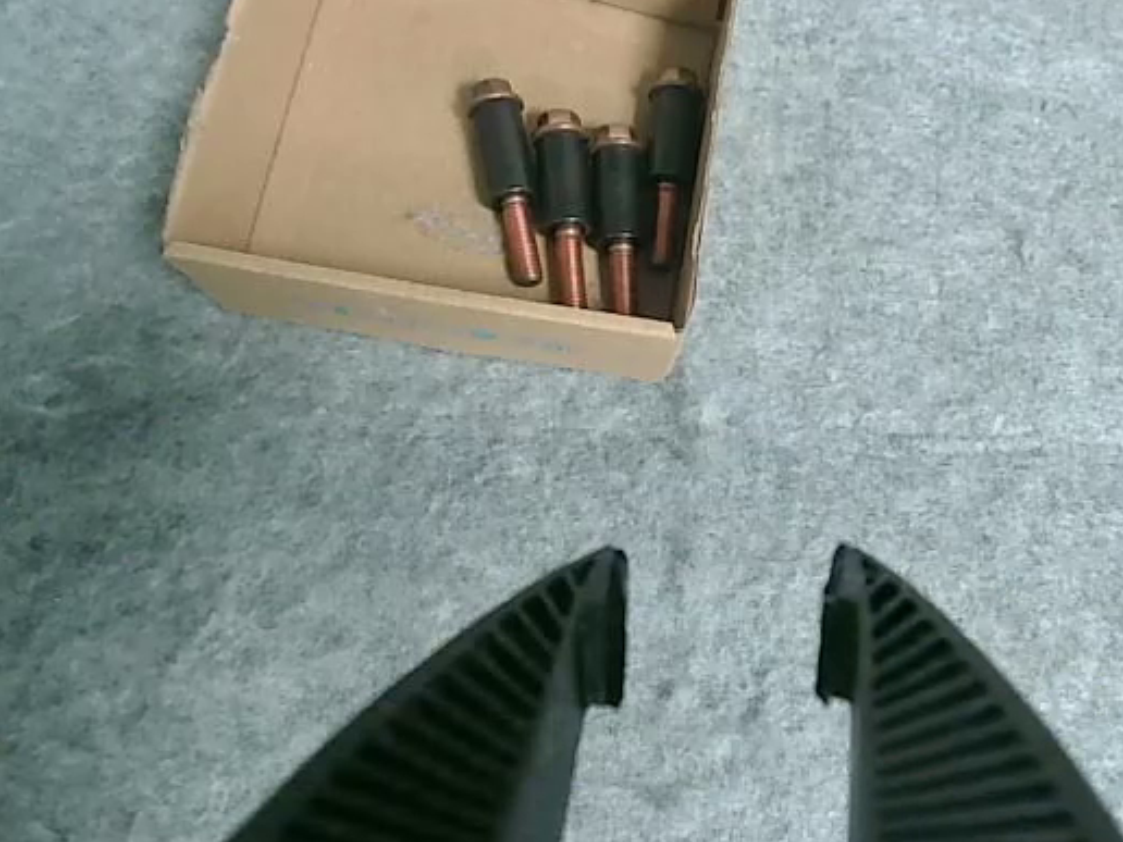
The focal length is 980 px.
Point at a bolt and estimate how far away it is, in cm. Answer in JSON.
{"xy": [497, 112], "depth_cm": 34.3}
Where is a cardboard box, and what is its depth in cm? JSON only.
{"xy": [329, 207], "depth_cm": 34.4}
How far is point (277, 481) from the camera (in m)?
0.32
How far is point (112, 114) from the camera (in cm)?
34.6
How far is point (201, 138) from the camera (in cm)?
29.7
